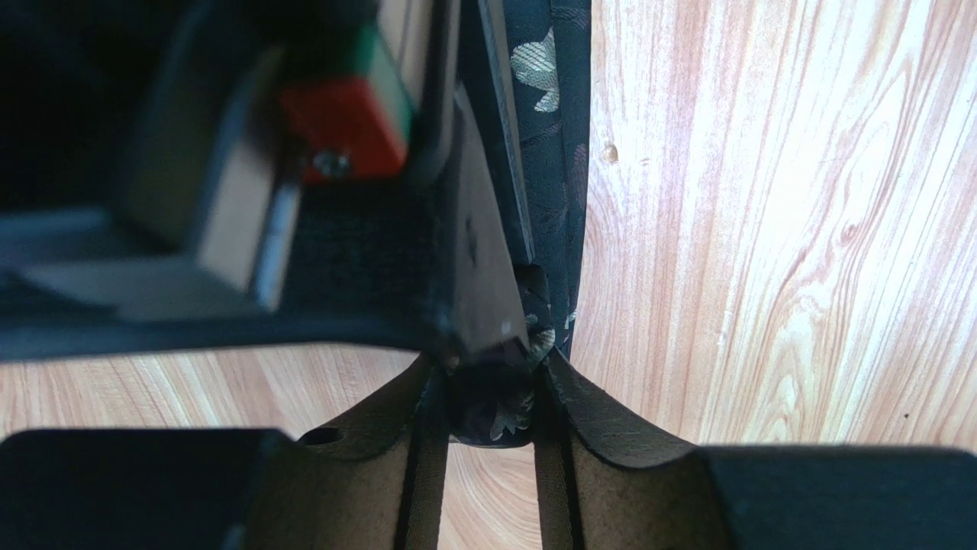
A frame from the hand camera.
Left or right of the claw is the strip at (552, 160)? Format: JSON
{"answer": "right"}
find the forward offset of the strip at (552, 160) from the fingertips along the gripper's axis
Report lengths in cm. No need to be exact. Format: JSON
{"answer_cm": 2}
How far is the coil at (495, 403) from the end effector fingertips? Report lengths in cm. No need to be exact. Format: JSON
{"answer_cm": 3}
